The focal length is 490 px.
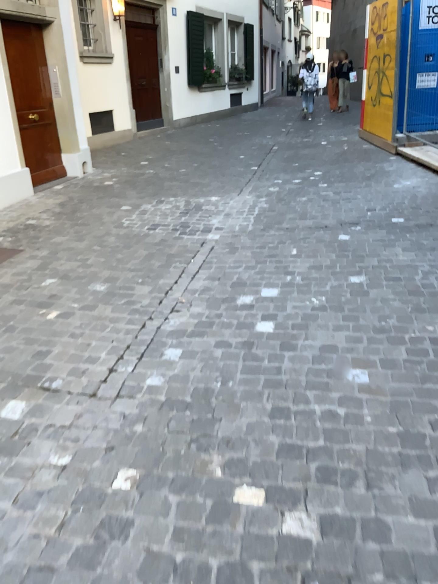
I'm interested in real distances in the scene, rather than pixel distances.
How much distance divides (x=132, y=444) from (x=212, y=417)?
1.09ft

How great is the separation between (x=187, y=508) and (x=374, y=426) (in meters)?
0.77

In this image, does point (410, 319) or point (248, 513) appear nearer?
point (248, 513)

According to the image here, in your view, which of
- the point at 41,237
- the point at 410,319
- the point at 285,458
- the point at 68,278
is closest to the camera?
the point at 285,458

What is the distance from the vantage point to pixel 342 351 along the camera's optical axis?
2.35 metres

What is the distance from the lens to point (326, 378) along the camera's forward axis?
7.05 ft

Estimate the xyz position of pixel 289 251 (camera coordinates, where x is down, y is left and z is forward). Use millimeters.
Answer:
(-262, -541, 3691)

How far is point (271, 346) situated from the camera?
244 cm

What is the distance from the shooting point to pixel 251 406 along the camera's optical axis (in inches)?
79.4

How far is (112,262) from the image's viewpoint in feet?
12.0

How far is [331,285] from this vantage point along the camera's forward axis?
10.0 feet

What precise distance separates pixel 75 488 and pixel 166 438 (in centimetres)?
37

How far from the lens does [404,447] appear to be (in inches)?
68.2

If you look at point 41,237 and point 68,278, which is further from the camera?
point 41,237

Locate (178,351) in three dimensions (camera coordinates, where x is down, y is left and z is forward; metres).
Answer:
(0.33, 0.20, 2.47)

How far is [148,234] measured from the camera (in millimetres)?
4234

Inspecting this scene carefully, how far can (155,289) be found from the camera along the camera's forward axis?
319 cm

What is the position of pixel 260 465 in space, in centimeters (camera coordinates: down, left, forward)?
(63, -15, 170)

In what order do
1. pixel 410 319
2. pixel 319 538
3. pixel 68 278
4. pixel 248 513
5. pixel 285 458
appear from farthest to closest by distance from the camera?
pixel 68 278 > pixel 410 319 > pixel 285 458 > pixel 248 513 > pixel 319 538

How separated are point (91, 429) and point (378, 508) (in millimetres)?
1105

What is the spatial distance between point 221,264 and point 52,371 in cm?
155

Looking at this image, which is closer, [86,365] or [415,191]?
[86,365]

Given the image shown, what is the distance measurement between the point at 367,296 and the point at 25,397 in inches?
75.2
